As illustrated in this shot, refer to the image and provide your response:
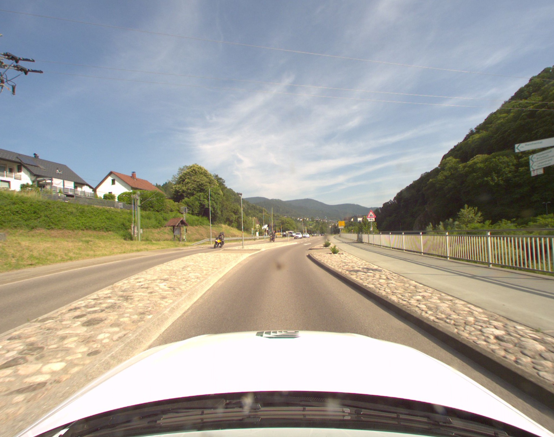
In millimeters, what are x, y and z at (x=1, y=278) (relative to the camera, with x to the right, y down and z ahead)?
(-9380, 2034, 8777)

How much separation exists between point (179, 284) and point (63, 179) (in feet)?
194

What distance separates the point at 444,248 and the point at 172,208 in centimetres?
5855

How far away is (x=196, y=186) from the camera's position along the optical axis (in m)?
70.7

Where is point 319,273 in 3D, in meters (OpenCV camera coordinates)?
(1.56, 1.99, 9.53)

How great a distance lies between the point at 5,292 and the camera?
7.10 meters

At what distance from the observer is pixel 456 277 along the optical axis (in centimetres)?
696

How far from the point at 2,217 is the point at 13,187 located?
23.1 meters

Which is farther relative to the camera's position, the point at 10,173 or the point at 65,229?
the point at 10,173

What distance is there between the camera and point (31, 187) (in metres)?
45.2

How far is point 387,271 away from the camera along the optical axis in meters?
8.74

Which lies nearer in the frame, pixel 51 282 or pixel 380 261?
pixel 51 282

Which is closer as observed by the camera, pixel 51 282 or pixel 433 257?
pixel 51 282

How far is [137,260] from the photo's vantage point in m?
17.1

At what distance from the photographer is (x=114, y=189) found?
5850cm

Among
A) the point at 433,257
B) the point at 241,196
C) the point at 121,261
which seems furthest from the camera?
the point at 241,196

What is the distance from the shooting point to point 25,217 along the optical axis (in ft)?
99.8

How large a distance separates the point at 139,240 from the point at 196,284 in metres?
35.0

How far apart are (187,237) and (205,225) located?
13.8m

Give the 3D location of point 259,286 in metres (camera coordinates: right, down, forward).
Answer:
(-0.48, 1.86, 7.19)

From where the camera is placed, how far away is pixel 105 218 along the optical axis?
41662 millimetres

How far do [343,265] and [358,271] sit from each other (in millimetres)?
1819

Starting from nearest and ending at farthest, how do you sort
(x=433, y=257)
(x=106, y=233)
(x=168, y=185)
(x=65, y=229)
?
(x=433, y=257) < (x=65, y=229) < (x=106, y=233) < (x=168, y=185)
